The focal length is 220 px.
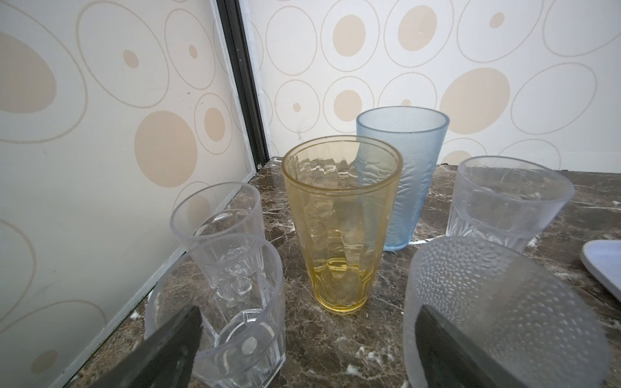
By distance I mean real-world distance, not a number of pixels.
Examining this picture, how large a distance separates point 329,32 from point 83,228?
0.450 metres

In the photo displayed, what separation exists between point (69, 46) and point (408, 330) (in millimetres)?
370

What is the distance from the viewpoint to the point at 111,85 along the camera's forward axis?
0.252 meters

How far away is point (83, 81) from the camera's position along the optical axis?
8.97 inches

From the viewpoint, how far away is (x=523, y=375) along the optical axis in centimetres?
11.5

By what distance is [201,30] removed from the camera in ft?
1.219

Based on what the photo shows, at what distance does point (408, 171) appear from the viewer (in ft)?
0.655

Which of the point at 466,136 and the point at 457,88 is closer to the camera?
the point at 457,88

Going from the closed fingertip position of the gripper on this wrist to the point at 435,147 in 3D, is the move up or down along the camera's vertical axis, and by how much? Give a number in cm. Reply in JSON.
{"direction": "up", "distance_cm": 8.9}

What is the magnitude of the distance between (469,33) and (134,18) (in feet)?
1.574

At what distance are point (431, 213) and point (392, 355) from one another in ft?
0.651

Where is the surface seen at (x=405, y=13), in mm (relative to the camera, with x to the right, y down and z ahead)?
(160, -276, 356)

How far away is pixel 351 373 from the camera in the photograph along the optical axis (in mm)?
171

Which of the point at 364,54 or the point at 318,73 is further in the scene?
the point at 318,73

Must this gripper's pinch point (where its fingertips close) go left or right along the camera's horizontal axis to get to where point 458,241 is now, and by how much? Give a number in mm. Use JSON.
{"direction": "right", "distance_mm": 96}

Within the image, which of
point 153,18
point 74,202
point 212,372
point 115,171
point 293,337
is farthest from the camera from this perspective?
point 153,18

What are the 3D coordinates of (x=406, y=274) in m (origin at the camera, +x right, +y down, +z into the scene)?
(0.107, 0.082, 0.237)

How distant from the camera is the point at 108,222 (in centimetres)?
25.9

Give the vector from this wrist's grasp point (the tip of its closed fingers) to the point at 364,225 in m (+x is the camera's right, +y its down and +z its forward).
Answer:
(0.037, -0.032, 0.046)

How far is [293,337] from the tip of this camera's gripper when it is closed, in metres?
0.124

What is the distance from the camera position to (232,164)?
0.476 m

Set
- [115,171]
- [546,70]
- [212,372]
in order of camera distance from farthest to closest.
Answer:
[546,70]
[115,171]
[212,372]

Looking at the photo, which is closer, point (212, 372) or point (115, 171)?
point (212, 372)

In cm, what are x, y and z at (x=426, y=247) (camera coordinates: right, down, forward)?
(7.5, 3.2, 13.8)

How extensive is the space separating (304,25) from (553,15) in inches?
14.76

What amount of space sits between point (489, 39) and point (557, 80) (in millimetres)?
124

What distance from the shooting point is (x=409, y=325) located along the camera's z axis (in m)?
0.118
